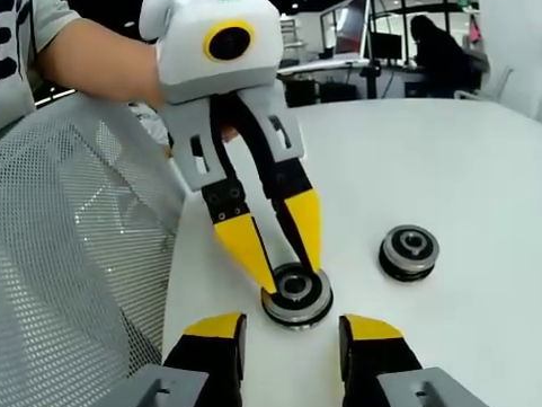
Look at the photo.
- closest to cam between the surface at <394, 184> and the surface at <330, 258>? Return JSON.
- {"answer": "surface at <330, 258>"}
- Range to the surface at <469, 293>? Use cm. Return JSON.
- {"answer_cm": 11.4}
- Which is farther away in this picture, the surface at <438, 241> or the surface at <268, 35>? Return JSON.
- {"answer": "surface at <438, 241>"}
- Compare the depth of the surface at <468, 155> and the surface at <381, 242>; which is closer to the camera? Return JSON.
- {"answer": "surface at <381, 242>"}
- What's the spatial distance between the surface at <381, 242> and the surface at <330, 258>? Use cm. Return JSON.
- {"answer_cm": 4.4}
